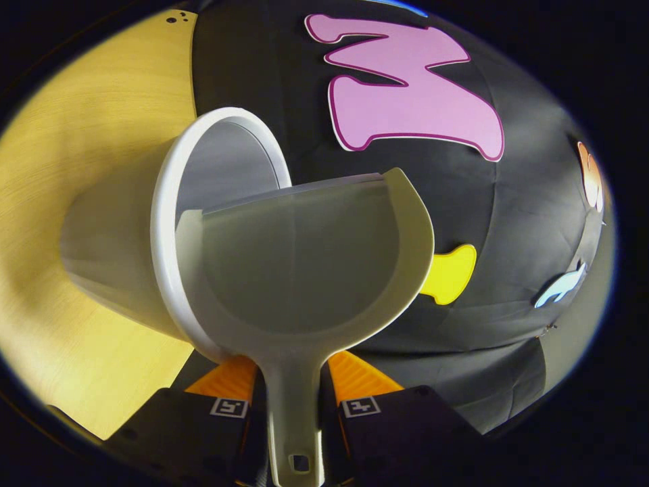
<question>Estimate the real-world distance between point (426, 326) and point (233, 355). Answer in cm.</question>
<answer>52.4 centimetres</answer>
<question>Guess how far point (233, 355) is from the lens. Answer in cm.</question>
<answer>10.5 centimetres</answer>
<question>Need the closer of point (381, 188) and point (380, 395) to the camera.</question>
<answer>point (380, 395)</answer>
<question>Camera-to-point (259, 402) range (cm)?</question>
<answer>6.4 centimetres</answer>
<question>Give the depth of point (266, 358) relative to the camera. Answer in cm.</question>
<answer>10.3 centimetres</answer>
